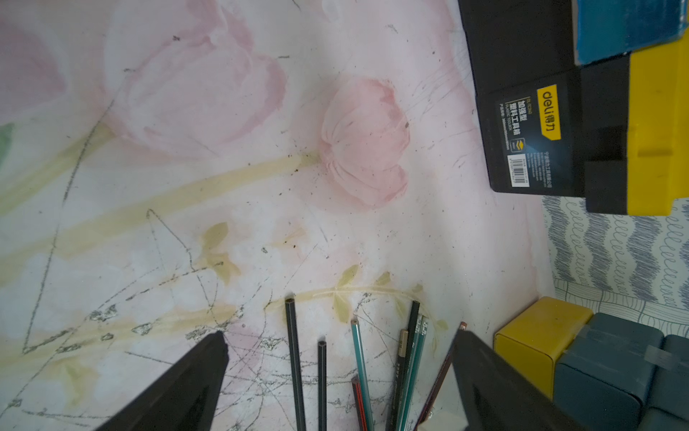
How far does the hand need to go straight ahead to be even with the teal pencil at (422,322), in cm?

13.1 centimeters

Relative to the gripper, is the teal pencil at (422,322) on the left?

no

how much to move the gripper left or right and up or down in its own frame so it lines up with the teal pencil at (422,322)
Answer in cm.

right 9.5 centimeters, then down 14.5 centimeters

